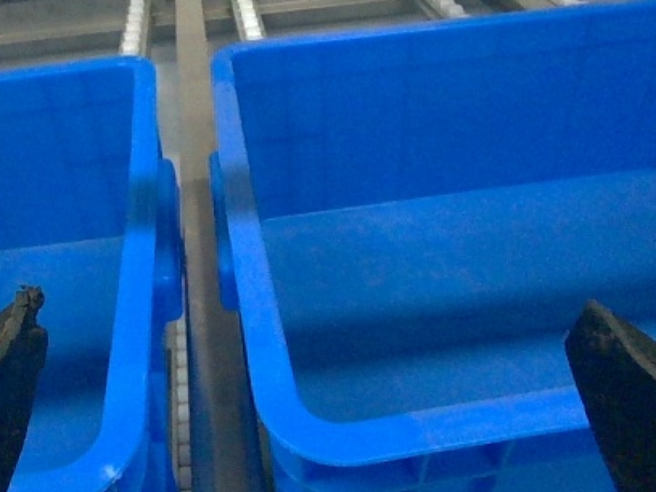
Teleop check — nudging the hand 3.5in forward, would it still be short of the grey divider bar near (225, 442)? -> yep
How far up or down in the gripper frame must the TCP shift to be aligned with the grey divider bar near (225, 442)? Measure in inches. Number only. Count up as positive. -> -10.0
Camera view: the grey divider bar near (225, 442) left or right of the gripper? -> left
